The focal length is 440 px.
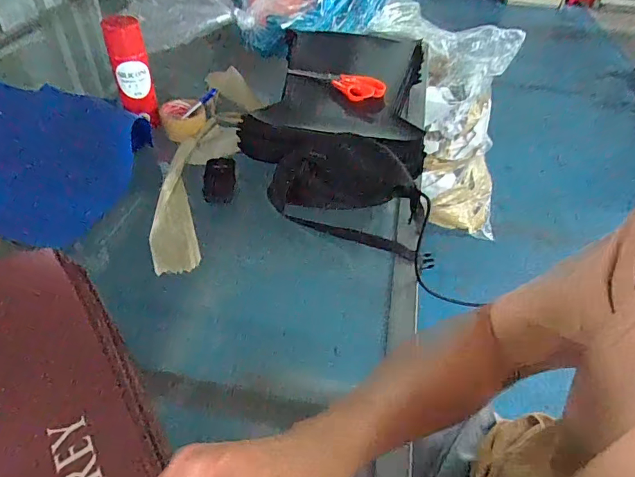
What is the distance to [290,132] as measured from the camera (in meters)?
0.73

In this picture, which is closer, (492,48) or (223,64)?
(223,64)

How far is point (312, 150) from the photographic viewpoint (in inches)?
28.42

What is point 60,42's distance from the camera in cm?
151.3

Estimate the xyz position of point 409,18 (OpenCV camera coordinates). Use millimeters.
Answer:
(303, -727, 1439)

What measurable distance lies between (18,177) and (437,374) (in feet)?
3.23

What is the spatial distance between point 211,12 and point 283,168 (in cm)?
58.3

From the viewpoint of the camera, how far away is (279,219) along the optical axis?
2.331ft

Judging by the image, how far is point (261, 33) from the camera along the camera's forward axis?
1.09 metres

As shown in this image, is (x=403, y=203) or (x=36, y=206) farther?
(x=36, y=206)

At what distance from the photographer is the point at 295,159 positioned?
729mm

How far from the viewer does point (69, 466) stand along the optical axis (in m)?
0.30

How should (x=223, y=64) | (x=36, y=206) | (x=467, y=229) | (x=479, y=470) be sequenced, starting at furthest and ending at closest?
(x=467, y=229) > (x=223, y=64) > (x=36, y=206) > (x=479, y=470)

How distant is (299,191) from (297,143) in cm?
7.9

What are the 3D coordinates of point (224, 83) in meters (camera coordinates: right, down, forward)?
(-0.216, -0.361, 1.016)

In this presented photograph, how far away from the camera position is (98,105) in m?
0.88

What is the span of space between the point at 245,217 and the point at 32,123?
0.56 metres

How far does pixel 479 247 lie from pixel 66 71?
1689 millimetres

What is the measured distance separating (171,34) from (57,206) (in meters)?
0.51

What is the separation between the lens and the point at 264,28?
108.8 cm

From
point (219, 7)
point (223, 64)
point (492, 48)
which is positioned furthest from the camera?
point (492, 48)

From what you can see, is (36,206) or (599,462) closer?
(599,462)

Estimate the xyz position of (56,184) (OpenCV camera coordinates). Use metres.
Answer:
(-0.571, -0.118, 0.953)
